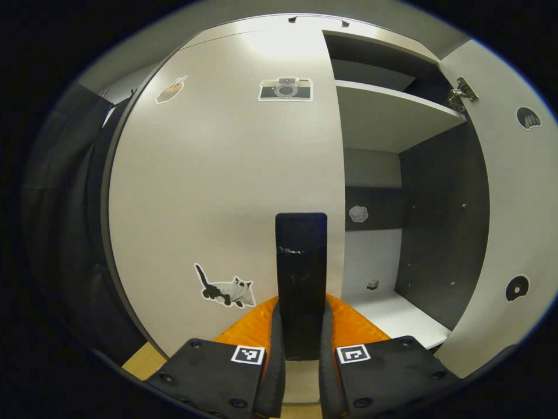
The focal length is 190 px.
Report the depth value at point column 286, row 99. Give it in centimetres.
~14.2 cm
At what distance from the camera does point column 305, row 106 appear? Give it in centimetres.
~14.0 cm
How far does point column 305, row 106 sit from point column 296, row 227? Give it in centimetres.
~12.0 cm
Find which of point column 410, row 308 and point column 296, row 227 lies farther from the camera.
point column 410, row 308
